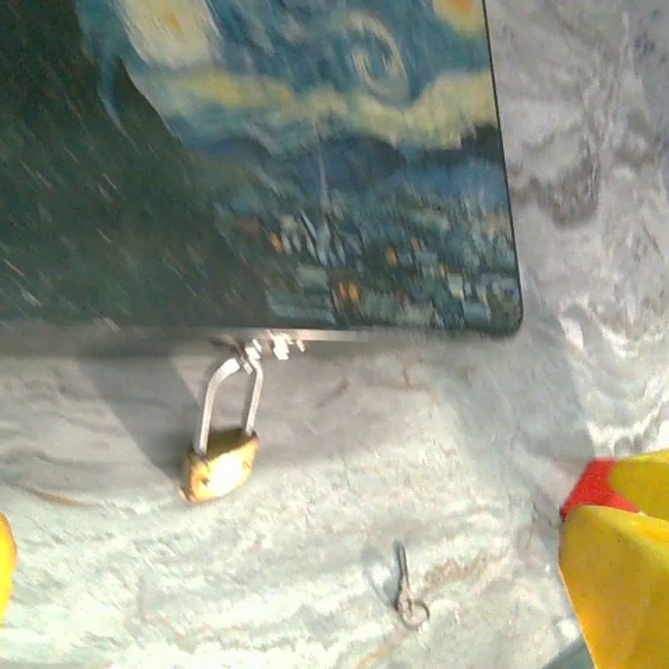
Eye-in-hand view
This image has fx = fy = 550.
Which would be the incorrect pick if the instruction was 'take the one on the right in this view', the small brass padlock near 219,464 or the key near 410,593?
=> the small brass padlock
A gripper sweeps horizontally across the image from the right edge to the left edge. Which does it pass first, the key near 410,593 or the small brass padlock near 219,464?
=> the key
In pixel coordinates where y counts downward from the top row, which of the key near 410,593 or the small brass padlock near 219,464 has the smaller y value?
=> the small brass padlock
